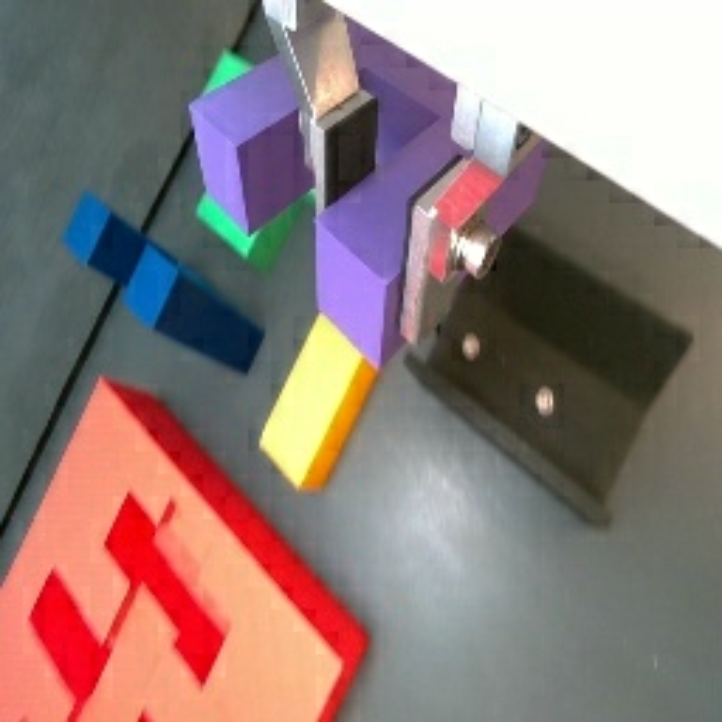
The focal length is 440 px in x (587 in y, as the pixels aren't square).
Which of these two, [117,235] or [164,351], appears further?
[164,351]

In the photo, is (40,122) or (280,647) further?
(40,122)

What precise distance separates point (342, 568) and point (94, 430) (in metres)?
0.192

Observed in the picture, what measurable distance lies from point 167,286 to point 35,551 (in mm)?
192

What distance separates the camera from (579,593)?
0.817 ft

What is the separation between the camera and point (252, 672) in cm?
24.8

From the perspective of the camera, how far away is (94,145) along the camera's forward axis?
1.219ft

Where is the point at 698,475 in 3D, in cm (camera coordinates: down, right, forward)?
(4.6, 18.9, 24.0)

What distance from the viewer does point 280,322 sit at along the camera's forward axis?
0.342 meters

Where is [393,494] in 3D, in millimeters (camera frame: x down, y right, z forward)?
(65, 27, 292)

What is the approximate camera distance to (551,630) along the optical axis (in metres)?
0.250

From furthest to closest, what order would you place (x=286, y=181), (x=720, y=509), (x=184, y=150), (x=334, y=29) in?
(x=184, y=150)
(x=720, y=509)
(x=286, y=181)
(x=334, y=29)

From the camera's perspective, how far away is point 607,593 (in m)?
0.244

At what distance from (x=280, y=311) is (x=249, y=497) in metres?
0.108

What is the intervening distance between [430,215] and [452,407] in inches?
6.18

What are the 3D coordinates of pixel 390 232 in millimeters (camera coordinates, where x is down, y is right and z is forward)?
(-32, 13, 145)

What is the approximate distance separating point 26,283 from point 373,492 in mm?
321

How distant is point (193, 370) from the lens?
362 mm

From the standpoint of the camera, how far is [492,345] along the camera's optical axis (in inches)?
11.04

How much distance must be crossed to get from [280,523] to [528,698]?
0.575ft

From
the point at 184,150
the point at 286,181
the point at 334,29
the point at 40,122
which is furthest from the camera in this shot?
the point at 184,150

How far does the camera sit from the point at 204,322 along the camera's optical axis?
0.938 feet

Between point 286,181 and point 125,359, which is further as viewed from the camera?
point 125,359
